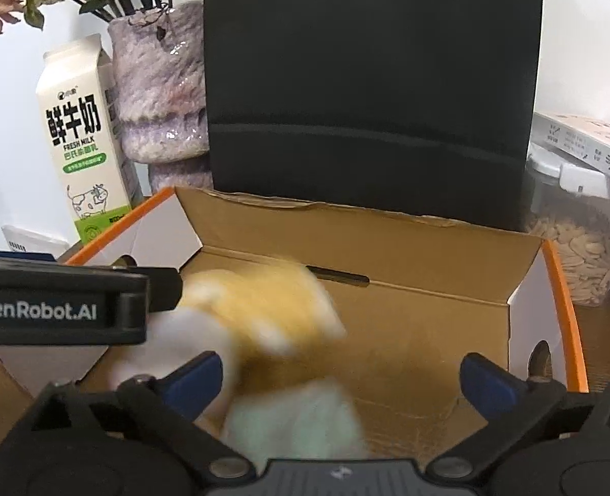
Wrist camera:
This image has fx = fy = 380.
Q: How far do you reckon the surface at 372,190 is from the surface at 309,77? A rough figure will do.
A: Around 10 cm.
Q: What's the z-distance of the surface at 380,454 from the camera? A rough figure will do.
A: Around 19 cm.
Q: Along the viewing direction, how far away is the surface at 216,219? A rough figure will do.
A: Around 34 cm.
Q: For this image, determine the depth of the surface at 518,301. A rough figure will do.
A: Around 25 cm.
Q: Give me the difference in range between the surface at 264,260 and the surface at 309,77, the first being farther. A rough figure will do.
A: Around 9 cm.
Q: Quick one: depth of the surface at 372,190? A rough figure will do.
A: Around 28 cm.
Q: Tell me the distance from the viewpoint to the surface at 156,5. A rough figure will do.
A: Around 26 cm.
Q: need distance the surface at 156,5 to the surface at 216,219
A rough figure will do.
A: Around 21 cm.
